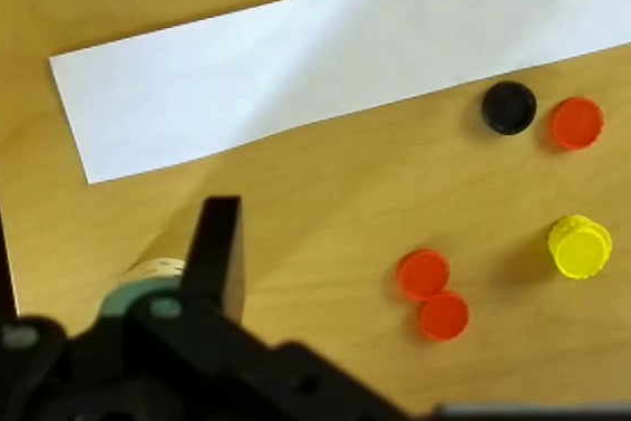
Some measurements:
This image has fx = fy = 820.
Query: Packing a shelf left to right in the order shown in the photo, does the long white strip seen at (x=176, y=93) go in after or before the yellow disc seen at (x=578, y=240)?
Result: Before
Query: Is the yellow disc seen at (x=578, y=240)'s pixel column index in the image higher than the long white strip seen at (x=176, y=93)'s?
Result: Yes
